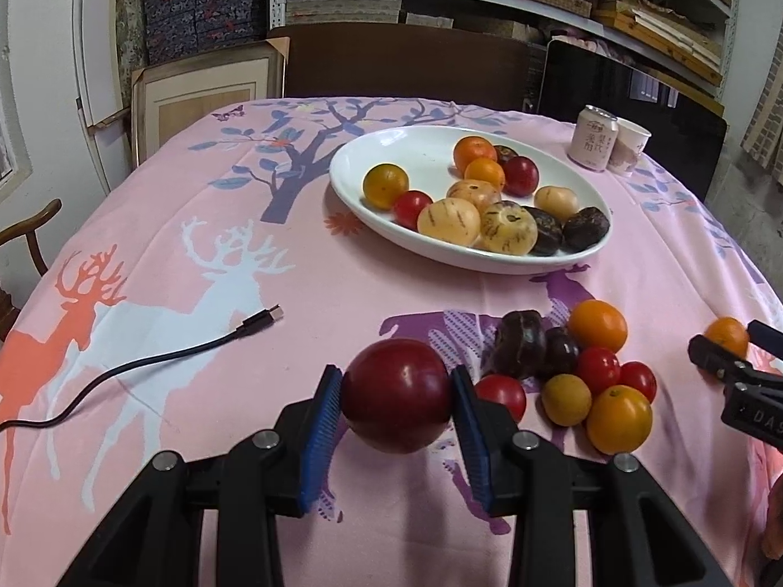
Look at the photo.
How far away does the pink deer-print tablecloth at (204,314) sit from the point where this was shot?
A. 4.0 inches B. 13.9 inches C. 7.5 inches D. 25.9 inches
C

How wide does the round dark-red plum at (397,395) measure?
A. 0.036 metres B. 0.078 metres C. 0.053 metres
A

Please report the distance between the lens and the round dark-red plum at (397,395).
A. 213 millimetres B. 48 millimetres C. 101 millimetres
C

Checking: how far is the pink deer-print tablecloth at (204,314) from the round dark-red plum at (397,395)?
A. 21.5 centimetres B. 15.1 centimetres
B

